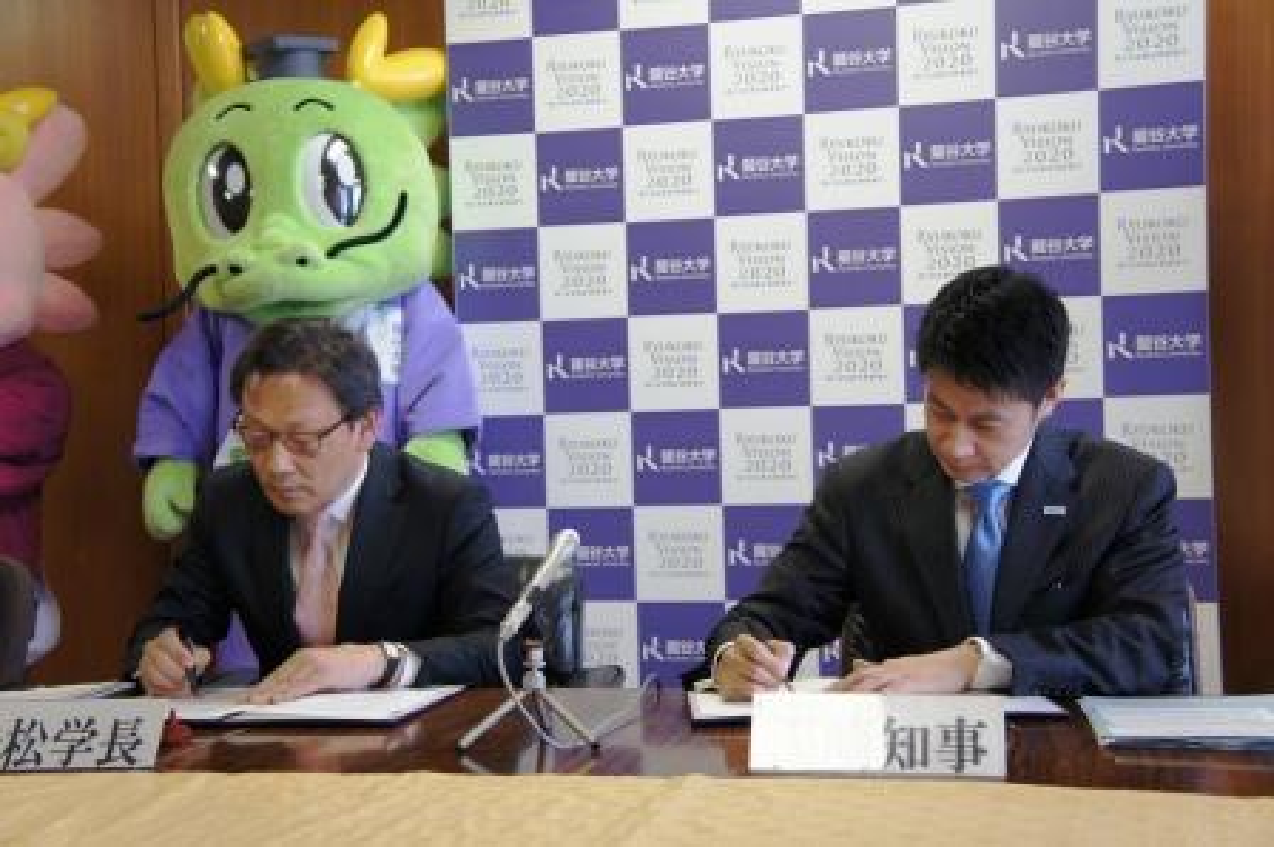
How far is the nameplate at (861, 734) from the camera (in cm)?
169.0
